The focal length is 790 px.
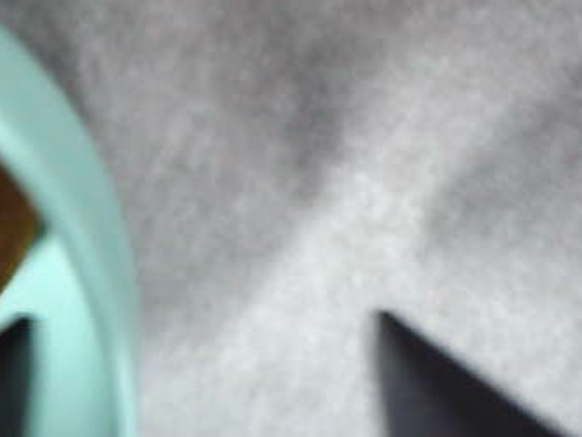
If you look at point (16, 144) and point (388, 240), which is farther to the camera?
point (388, 240)

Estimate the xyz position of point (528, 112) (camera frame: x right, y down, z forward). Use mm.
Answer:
(38, -17, 133)

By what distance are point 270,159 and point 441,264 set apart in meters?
0.04

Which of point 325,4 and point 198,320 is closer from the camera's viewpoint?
point 325,4

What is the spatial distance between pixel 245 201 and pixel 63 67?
0.132 feet

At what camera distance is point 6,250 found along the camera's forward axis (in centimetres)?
11.8

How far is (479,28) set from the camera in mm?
127

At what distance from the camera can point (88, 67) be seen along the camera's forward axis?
0.13 m

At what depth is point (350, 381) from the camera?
16.0cm

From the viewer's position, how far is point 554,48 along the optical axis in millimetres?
128

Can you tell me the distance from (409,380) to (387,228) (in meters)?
0.04

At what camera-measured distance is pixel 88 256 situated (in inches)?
3.33

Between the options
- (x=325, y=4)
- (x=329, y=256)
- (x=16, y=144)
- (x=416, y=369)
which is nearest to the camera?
(x=16, y=144)

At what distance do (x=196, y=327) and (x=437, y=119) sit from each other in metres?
0.06

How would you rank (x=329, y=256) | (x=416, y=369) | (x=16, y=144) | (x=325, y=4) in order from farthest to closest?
(x=329, y=256)
(x=325, y=4)
(x=416, y=369)
(x=16, y=144)

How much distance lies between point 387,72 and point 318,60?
0.037 feet

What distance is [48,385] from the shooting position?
147 mm

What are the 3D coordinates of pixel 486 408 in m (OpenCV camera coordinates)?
(0.022, 0.021, 0.095)

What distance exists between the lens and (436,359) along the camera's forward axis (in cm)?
10.8

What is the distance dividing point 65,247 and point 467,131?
0.08m

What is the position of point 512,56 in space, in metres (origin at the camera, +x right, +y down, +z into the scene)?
(0.035, -0.026, 0.129)

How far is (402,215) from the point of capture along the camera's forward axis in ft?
0.47
